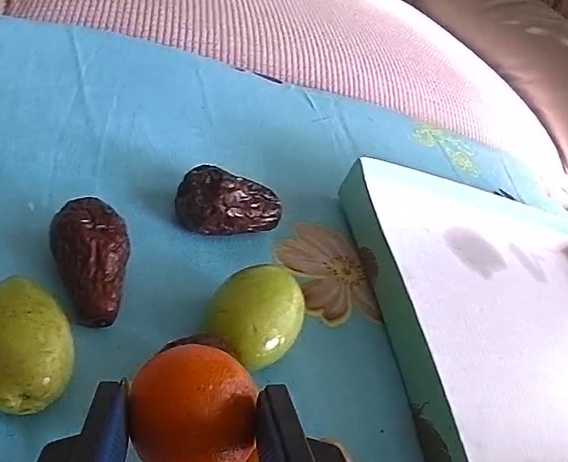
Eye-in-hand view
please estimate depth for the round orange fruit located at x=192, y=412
Roughly 4.2 in.
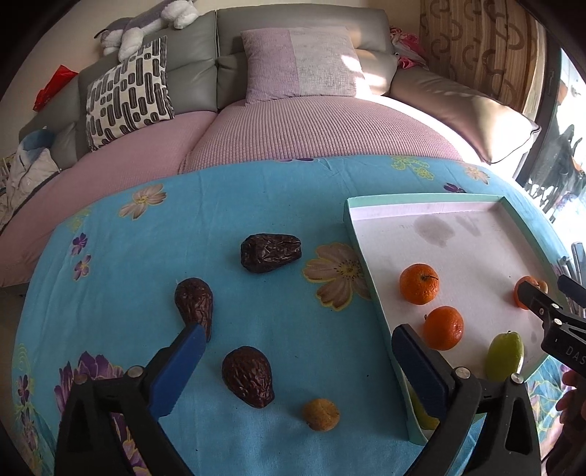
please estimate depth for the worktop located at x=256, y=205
Roughly 10.2 in.
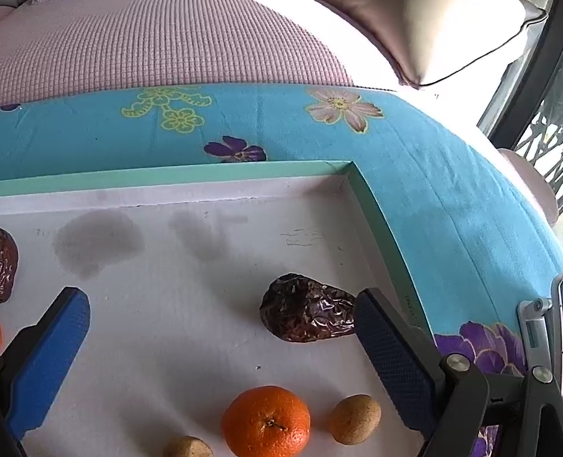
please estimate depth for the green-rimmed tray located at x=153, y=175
Roughly 7.9 in.
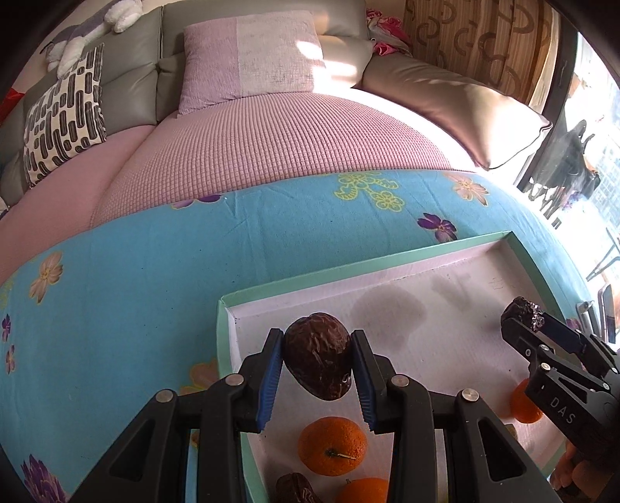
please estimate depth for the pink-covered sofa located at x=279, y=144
Roughly 11.8 in.
